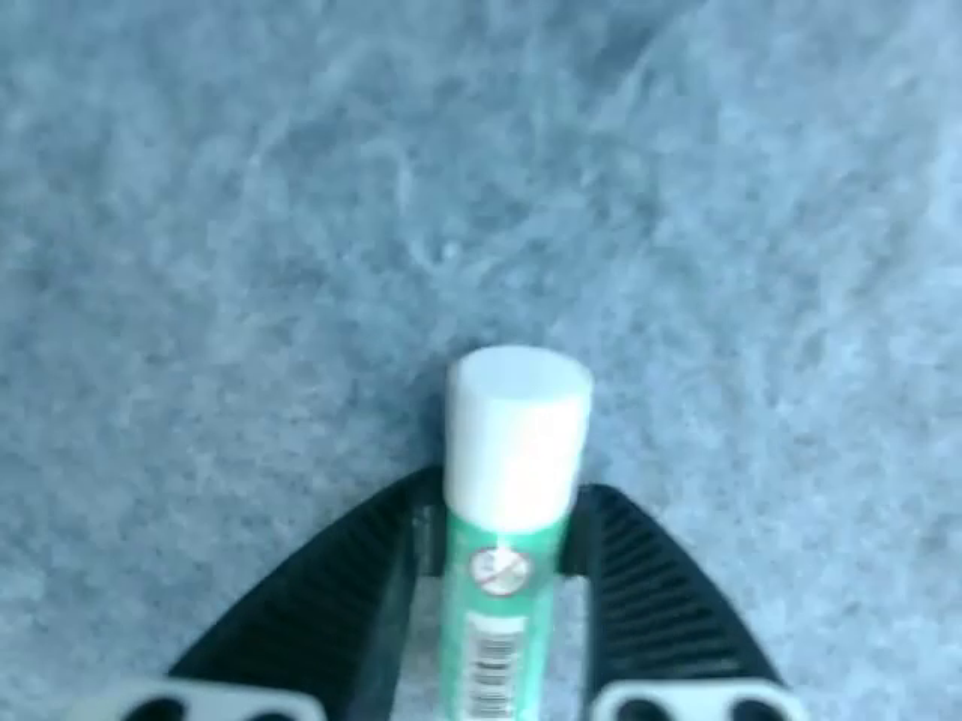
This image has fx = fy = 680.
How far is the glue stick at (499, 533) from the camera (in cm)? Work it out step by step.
Physical span ≈ 1.9 cm
Edge pixels: (448, 531), (562, 536)
Apparent span = √((562 - 448)² + (536 - 531)²) = 114 px
Distance = focal length × physical span / apparent span = 680 × 1.9 / 114 = 11.3 cm
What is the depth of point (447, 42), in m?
0.099
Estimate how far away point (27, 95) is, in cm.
10.3
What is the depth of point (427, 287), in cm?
11.5
